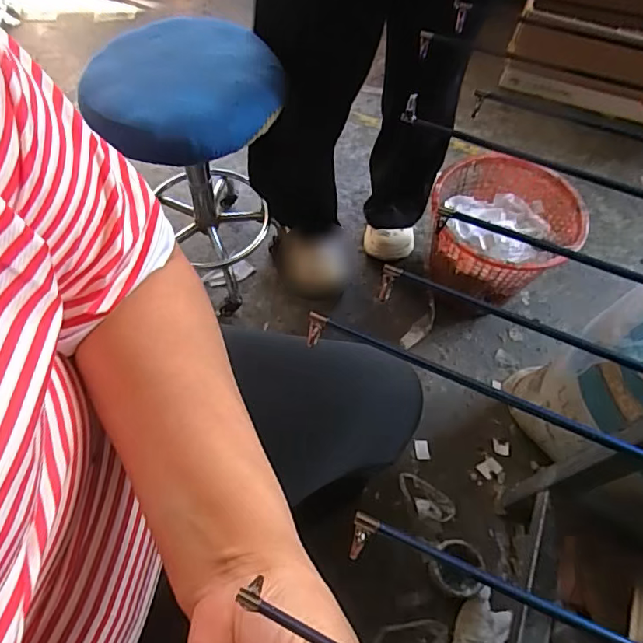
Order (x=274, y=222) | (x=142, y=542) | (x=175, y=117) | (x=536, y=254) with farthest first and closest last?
(x=274, y=222), (x=536, y=254), (x=175, y=117), (x=142, y=542)

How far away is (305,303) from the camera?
115.1cm

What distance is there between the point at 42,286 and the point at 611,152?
1522 mm

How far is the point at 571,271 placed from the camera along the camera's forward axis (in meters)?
1.195

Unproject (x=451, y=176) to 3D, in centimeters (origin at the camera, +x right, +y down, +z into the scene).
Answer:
(26.5, -30.1, 104.9)

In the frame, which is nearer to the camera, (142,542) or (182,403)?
(182,403)

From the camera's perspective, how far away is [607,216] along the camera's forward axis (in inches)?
52.16

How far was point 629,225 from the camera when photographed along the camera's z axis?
1306 millimetres

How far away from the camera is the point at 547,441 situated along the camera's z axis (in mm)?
950

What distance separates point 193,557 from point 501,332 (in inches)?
39.68

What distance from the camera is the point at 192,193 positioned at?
1.117 m

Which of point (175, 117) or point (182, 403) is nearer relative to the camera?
point (182, 403)

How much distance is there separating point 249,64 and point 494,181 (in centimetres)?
59.9

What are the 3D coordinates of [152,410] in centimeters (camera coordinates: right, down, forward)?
(-8.9, 4.6, 26.1)

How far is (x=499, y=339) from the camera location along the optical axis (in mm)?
1130

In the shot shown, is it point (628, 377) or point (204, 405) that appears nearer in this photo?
point (204, 405)

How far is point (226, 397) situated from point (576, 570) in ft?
2.638

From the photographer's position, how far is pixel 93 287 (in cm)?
25.5

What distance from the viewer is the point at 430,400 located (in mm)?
1067

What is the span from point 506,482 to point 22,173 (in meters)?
0.991

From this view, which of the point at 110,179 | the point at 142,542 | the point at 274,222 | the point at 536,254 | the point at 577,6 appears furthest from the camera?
the point at 577,6

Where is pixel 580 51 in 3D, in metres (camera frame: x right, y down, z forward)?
(0.666, -0.699, 1.324)

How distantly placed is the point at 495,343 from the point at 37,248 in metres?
1.059
